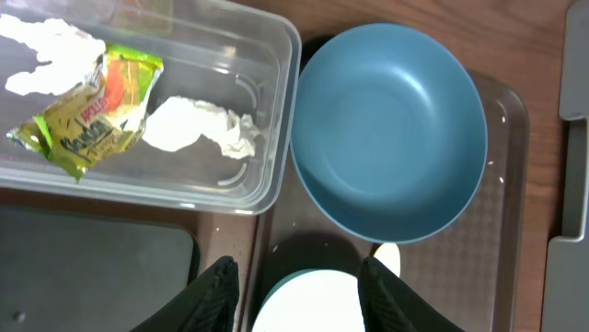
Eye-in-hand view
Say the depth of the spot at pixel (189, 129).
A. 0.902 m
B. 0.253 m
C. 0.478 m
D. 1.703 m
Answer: B. 0.253 m
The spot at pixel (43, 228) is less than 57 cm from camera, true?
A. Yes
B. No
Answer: A. Yes
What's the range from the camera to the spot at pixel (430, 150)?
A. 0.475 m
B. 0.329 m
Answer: B. 0.329 m
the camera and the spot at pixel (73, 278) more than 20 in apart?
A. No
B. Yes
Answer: A. No
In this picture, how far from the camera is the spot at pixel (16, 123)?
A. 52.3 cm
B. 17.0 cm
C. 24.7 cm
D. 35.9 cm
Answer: C. 24.7 cm
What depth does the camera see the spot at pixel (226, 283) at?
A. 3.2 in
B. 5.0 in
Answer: A. 3.2 in
